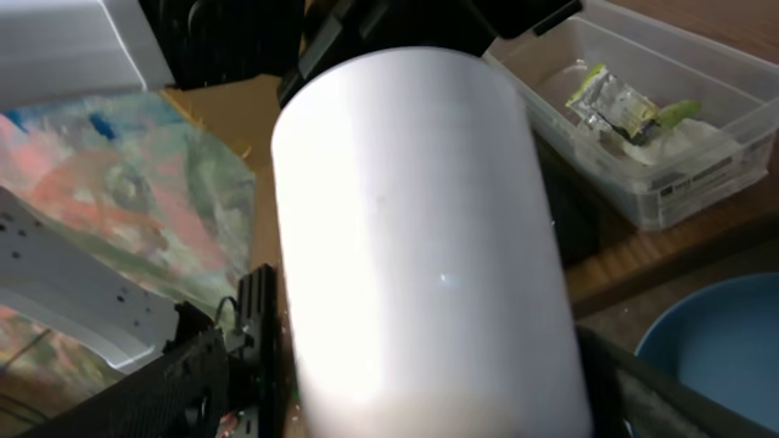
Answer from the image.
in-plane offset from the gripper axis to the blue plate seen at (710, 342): right 22.9 cm / down 12.5 cm
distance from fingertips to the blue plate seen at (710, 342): 29.8 cm
